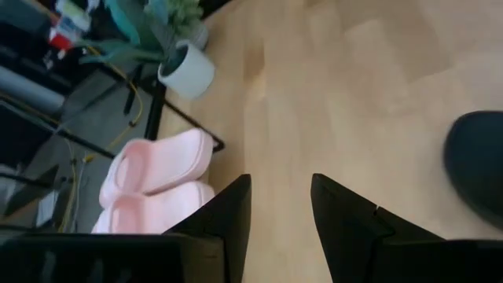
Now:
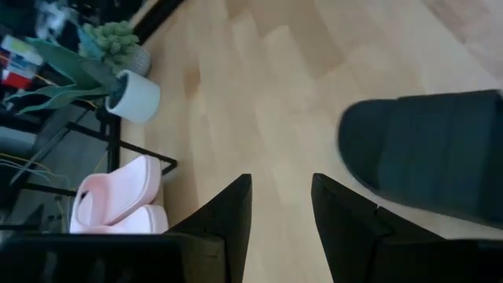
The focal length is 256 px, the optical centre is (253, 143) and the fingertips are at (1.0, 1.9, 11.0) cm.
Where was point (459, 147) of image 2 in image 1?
out of view
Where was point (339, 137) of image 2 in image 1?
[445, 150]
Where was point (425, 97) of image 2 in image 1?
out of view
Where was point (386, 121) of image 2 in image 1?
out of view
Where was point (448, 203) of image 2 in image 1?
out of view
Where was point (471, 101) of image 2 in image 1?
out of view
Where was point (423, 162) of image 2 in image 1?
out of view
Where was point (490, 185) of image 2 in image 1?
out of view
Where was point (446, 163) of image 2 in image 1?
out of view
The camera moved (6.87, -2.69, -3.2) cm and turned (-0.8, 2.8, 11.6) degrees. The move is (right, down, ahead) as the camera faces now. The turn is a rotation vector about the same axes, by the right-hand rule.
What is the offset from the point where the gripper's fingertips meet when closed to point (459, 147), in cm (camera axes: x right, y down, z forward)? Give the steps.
Match in image 1: out of view, so can't triangulate
Depth ≈ 17.2 cm
Right of the camera ≈ 14.1 cm
Down from the camera ≈ 0.3 cm
From the fingertips = (right, down, depth) - fingertips = (14.1, 0.3, 17.2) - (1.0, 1.9, 11.0) = (13.1, -1.6, 6.2) cm
Is that point where the fingertips would close? no
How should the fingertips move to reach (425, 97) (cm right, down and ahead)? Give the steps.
Match in image 1: out of view, so can't triangulate
Depth ≈ 20.2 cm
Right of the camera ≈ 13.8 cm
Down from the camera ≈ -3.7 cm
From the fingertips = (right, down, depth) - fingertips = (13.8, -3.7, 20.2) - (1.0, 1.9, 11.0) = (12.8, -5.6, 9.2) cm
Is that point where the fingertips would close? no
